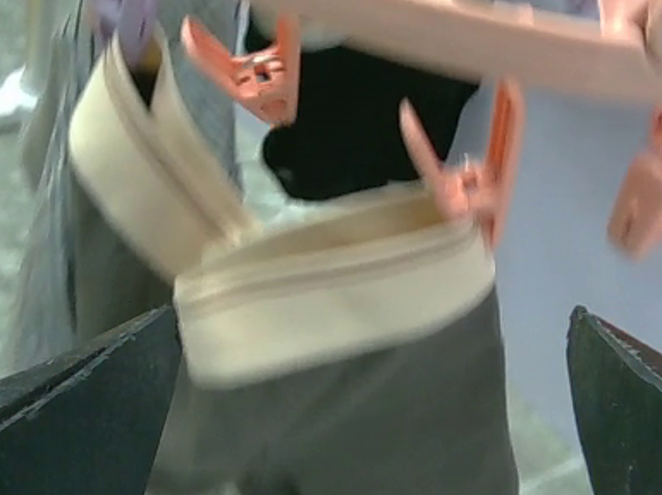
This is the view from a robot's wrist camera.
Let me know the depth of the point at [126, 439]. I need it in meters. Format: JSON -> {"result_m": 0.125}
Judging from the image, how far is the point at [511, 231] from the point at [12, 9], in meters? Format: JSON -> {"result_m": 0.601}
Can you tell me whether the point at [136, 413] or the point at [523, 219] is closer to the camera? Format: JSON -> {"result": "point at [136, 413]"}
